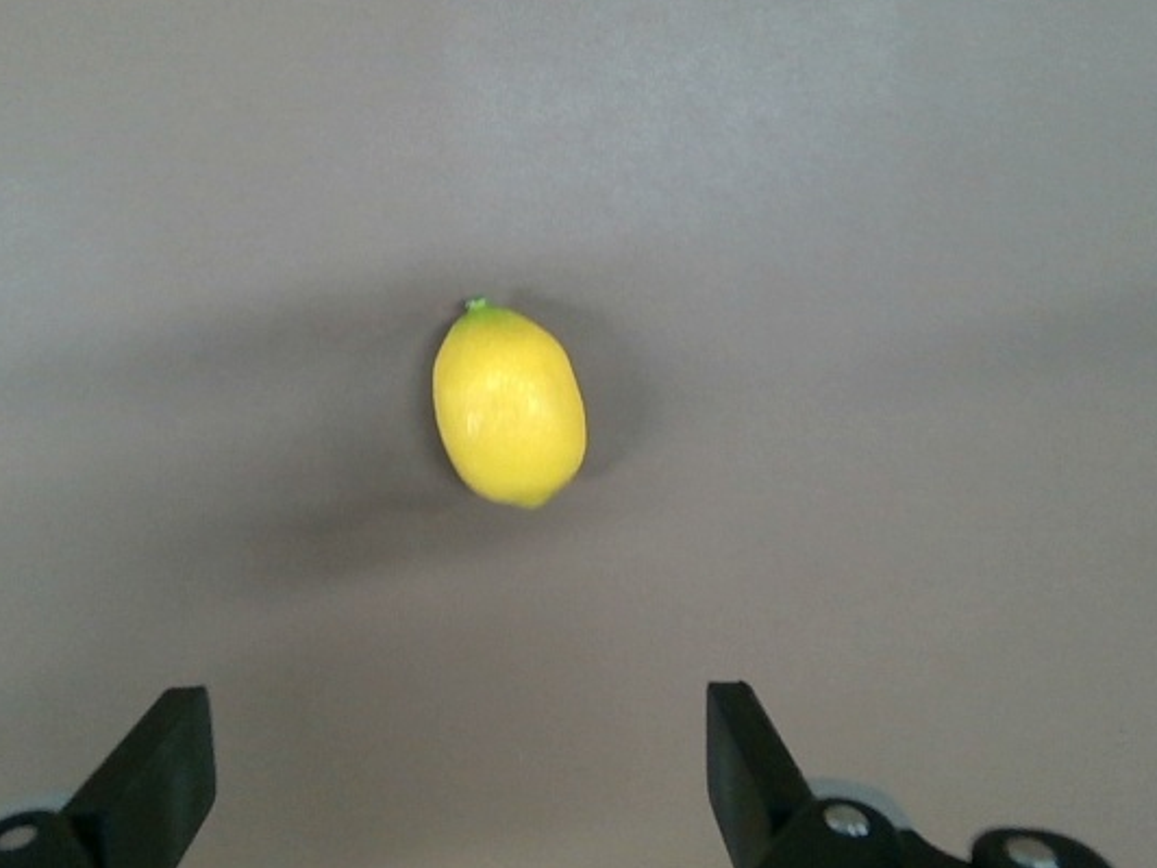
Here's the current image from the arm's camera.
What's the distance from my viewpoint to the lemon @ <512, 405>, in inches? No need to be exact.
13 in
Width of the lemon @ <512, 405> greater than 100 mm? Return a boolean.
false
